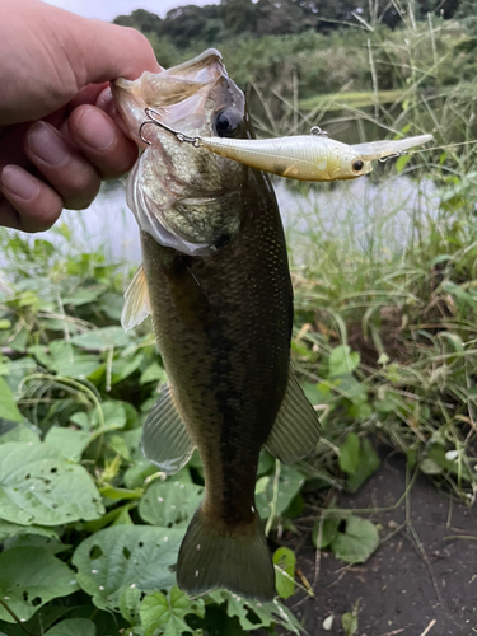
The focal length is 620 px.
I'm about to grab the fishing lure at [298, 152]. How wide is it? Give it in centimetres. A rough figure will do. approx. 2 centimetres
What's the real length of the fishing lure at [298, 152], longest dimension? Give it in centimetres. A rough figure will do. approx. 12 centimetres
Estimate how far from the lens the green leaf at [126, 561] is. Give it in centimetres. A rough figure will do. approx. 44 centimetres
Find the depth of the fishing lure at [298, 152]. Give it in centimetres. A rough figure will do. approx. 26 centimetres
